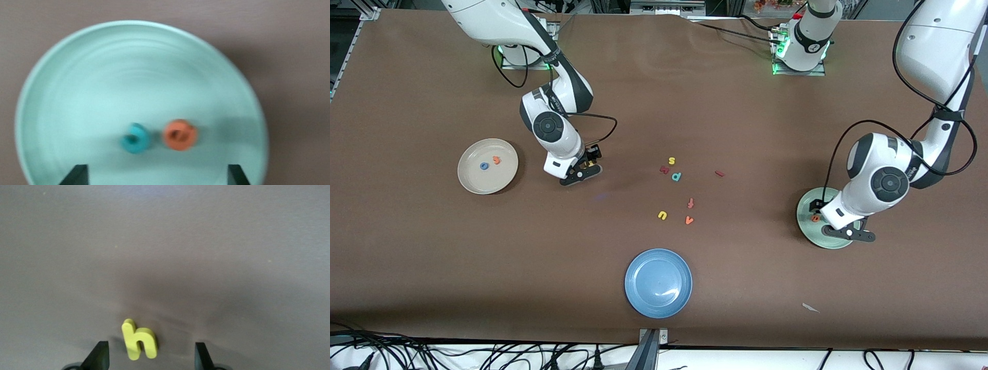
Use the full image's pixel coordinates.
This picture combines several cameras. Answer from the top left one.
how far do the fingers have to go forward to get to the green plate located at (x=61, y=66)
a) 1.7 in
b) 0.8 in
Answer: a) 1.7 in
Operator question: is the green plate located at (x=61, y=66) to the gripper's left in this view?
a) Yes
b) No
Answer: a) Yes
